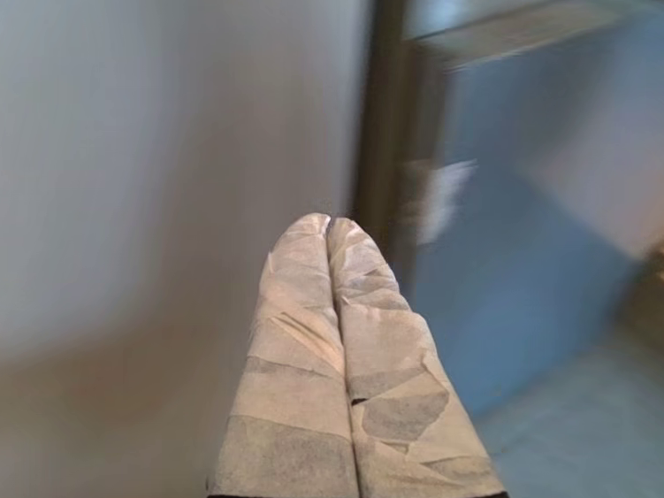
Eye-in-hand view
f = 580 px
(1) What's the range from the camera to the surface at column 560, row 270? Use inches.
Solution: approx. 34.0 in
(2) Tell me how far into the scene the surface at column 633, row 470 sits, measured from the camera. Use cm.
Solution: approx. 107.2 cm
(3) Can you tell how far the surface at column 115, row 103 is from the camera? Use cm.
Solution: approx. 39.5 cm
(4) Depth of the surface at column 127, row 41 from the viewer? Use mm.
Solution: approx. 374 mm
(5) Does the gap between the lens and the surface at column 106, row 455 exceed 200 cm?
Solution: no
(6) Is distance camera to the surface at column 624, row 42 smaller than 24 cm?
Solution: no
